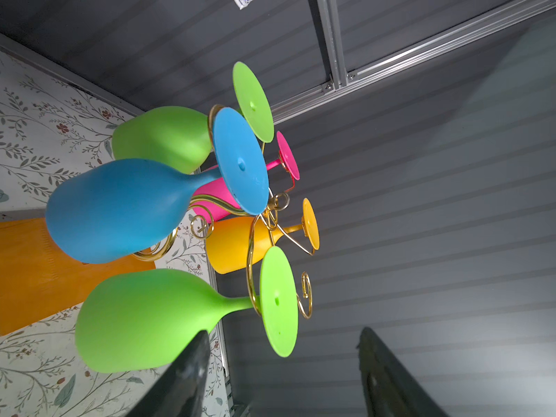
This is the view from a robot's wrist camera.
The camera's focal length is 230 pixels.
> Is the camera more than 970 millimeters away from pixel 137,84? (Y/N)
N.
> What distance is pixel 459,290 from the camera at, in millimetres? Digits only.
493
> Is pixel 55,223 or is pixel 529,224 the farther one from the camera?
pixel 529,224
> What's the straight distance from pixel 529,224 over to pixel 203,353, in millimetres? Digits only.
657
